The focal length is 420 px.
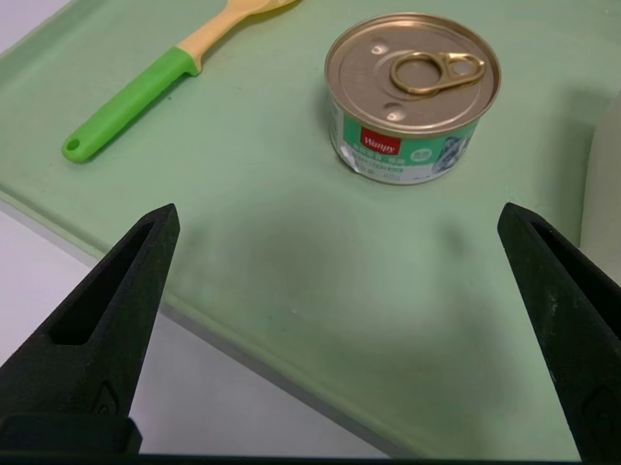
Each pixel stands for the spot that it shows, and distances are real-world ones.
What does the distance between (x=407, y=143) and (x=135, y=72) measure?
0.157 metres

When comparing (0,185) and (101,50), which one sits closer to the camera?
(0,185)

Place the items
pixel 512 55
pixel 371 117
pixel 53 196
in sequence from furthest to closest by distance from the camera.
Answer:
pixel 512 55 → pixel 53 196 → pixel 371 117

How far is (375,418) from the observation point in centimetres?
13.6

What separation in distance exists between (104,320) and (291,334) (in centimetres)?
8.3

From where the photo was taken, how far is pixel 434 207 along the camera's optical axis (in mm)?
174

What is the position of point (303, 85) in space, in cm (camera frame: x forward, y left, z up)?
(21.2, 0.4, 7.4)

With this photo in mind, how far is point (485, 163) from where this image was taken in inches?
7.23

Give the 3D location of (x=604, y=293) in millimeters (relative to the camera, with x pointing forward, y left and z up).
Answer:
(87, -60, -13)

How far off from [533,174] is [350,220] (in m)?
0.081

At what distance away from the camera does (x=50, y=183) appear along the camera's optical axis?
0.623ft

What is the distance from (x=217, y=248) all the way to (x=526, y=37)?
0.633 ft

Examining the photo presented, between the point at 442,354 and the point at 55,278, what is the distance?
0.503 ft

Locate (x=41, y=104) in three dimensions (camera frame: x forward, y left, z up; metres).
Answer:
(0.215, 0.141, 0.067)

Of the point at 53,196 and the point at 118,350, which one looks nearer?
the point at 118,350

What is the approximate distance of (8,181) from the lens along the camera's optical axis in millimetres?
192

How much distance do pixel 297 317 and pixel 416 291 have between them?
4.5 cm

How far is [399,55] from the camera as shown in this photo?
0.560 feet

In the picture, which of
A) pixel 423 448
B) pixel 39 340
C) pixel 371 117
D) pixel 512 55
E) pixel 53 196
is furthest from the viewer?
pixel 512 55

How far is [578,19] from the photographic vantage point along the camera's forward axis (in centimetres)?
22.6

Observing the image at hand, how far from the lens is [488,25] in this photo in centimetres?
22.8

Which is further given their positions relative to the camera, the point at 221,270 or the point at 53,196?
the point at 53,196

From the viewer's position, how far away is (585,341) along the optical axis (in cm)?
8.1
